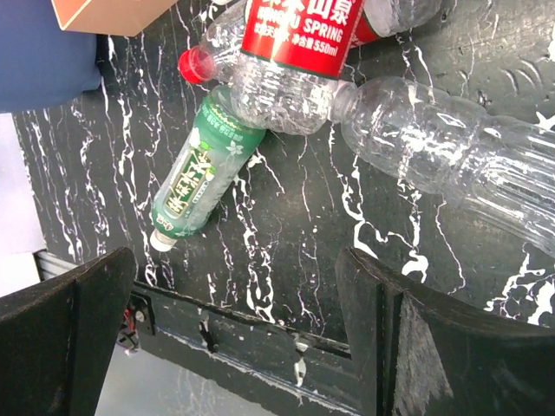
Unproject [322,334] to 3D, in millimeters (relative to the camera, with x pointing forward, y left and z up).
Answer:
(399, -47, -133)

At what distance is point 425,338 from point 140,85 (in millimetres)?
475

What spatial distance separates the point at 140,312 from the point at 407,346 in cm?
58.5

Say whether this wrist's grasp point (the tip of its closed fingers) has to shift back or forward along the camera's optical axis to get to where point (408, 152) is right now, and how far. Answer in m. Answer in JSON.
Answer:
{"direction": "forward", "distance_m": 0.096}

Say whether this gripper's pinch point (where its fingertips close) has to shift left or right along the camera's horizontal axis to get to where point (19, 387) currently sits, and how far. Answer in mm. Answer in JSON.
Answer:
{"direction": "left", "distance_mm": 34}

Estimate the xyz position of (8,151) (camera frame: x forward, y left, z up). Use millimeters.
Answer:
(739, 557, 118)

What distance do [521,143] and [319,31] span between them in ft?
0.43

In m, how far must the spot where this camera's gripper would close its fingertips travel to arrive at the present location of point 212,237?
0.32

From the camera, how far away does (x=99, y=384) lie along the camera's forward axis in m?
0.11

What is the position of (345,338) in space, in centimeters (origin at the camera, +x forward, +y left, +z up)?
(38.4, -6.8, -13.2)

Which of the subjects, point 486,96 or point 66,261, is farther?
point 66,261

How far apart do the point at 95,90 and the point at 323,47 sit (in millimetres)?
440

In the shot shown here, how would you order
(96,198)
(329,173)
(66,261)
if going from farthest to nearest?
(66,261), (96,198), (329,173)

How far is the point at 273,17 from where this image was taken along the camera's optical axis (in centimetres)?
19.8

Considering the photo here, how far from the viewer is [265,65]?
207 millimetres

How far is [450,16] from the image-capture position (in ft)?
0.86

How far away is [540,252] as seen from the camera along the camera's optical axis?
269 mm

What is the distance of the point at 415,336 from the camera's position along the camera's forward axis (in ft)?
0.27

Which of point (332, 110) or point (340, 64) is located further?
point (332, 110)

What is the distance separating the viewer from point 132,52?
45.9cm

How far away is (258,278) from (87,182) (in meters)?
0.36

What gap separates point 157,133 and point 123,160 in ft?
0.31

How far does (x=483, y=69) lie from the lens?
0.26 meters

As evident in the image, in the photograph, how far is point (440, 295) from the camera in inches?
3.77

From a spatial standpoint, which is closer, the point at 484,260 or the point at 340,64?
the point at 340,64

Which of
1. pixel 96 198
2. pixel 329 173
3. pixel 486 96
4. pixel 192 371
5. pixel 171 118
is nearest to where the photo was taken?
pixel 486 96

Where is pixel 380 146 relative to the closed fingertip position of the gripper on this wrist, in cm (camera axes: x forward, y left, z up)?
(10.4, -8.5, 5.9)
